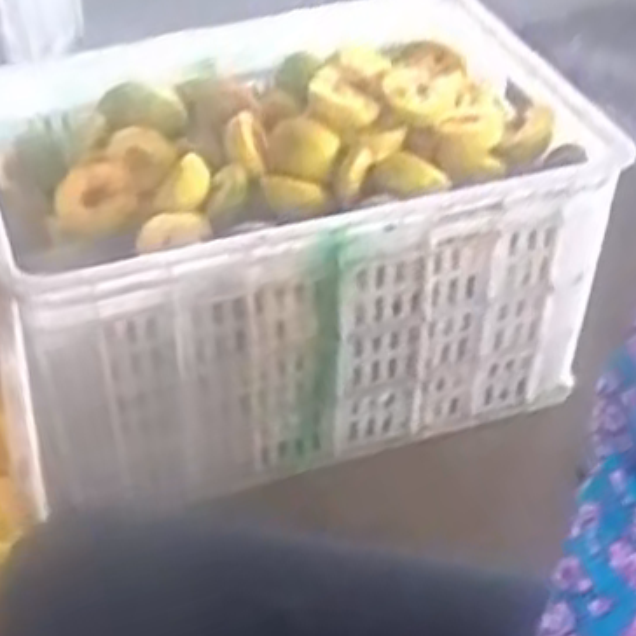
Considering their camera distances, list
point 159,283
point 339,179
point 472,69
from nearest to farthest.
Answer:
point 159,283 < point 339,179 < point 472,69

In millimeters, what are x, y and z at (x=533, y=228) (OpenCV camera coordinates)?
(175, -73, 941)

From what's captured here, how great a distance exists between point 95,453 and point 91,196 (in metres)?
0.214

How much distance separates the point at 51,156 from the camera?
3.403ft

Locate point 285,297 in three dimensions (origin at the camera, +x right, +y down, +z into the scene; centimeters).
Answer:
(-2.6, -1.6, 90.6)

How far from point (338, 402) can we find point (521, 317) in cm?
17.7

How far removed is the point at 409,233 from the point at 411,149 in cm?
11.4

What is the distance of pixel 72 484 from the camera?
37.79 inches

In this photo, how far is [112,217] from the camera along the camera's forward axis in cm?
93.8

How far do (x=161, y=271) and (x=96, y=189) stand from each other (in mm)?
142

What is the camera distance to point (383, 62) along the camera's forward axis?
3.456ft

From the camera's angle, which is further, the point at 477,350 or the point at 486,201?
the point at 477,350

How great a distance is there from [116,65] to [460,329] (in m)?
0.402

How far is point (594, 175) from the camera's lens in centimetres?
93.3

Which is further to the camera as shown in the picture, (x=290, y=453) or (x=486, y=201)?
(x=290, y=453)

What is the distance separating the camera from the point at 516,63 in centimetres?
108.3

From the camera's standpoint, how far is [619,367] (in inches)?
15.11

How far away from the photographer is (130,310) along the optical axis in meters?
0.857

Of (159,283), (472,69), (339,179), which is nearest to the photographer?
(159,283)

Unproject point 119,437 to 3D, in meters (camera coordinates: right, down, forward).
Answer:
(-0.167, 0.100, 0.948)

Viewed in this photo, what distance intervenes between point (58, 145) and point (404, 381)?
0.376m

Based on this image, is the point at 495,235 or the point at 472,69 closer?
the point at 495,235

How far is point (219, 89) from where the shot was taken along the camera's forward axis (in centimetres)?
111.7
